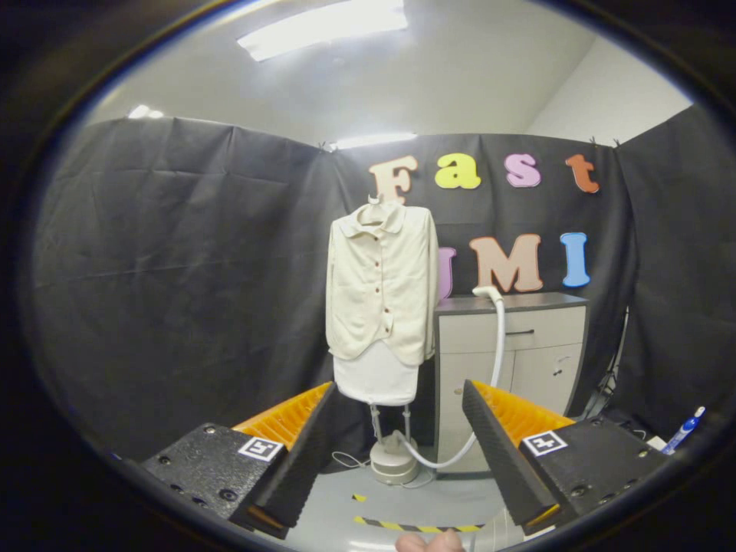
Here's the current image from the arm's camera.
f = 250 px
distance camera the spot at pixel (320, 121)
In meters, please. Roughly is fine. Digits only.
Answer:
1.38
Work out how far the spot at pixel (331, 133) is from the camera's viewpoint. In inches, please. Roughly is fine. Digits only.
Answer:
56
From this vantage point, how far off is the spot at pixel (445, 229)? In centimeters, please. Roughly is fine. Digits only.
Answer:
111
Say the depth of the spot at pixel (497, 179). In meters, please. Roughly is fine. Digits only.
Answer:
1.01
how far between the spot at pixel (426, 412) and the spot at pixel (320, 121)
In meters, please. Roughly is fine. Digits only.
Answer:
2.08
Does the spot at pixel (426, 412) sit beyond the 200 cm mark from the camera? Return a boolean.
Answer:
False
